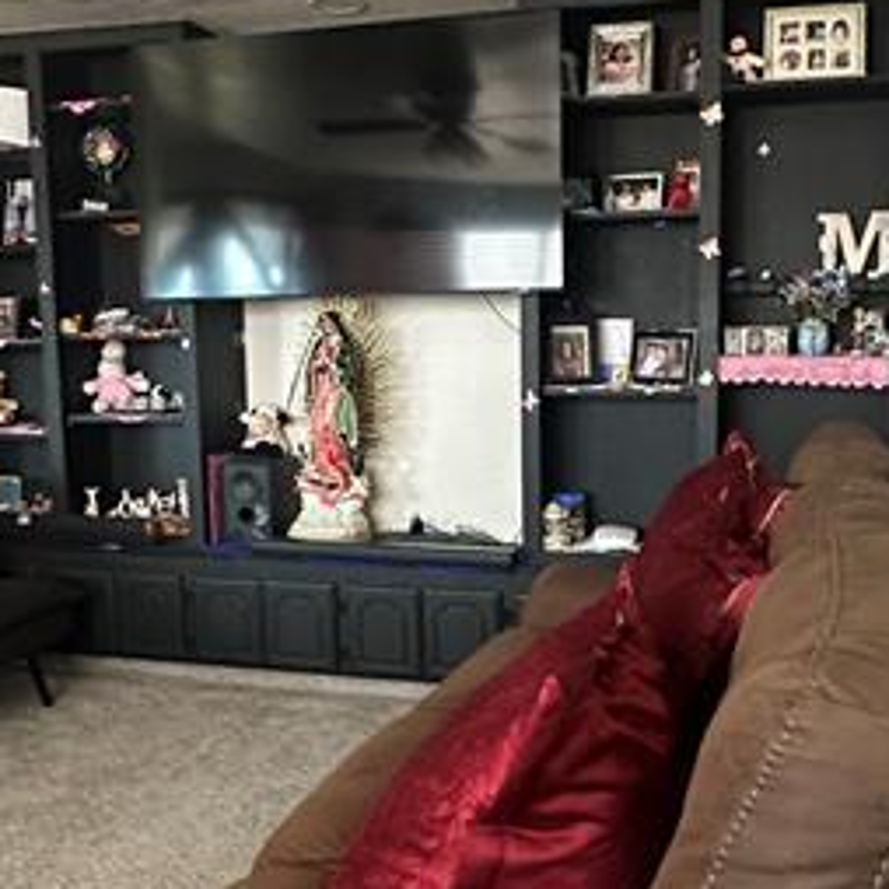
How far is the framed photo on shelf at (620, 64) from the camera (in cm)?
351.4
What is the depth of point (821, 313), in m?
3.402
